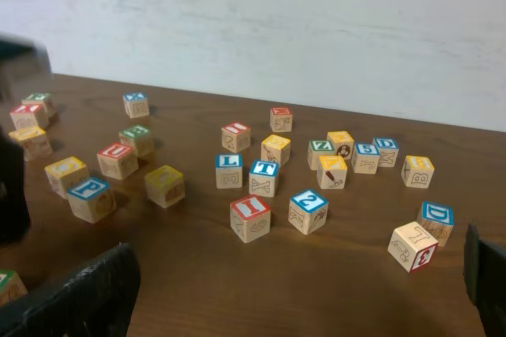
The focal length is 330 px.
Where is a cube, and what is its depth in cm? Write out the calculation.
Location: (414, 243)
Edge pixels: (395, 229), (428, 262)
Size in the image = sqrt((428 - 395)^2 + (262 - 229)^2) = 47 px
True size: about 4.4 cm
Depth = focal length * true size / size in the image = 330 * 4.4 / 47 = 30.9 cm
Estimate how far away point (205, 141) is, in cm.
47.7
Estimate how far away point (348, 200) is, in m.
0.389
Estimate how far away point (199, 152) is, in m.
0.449
